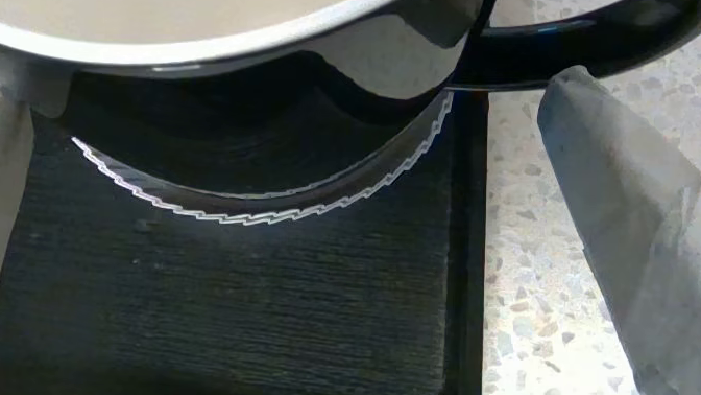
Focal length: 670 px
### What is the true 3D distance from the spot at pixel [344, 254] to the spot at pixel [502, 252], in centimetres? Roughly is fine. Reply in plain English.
The segment joining the spot at pixel [344, 254] and the spot at pixel [502, 252] has a length of 4 cm.

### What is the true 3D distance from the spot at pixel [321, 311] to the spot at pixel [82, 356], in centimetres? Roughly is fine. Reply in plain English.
The segment joining the spot at pixel [321, 311] and the spot at pixel [82, 356] has a length of 6 cm.

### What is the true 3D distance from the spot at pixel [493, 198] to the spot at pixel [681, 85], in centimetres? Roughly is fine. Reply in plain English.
The segment joining the spot at pixel [493, 198] and the spot at pixel [681, 85] has a length of 6 cm.

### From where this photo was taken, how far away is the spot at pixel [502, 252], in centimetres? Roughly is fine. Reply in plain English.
The estimated depth of the spot at pixel [502, 252] from the camera is 16 cm.

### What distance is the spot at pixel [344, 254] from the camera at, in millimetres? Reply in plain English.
The estimated depth of the spot at pixel [344, 254] from the camera is 160 mm.

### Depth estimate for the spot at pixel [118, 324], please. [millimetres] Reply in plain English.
Measured from the camera, the spot at pixel [118, 324] is 154 mm away.

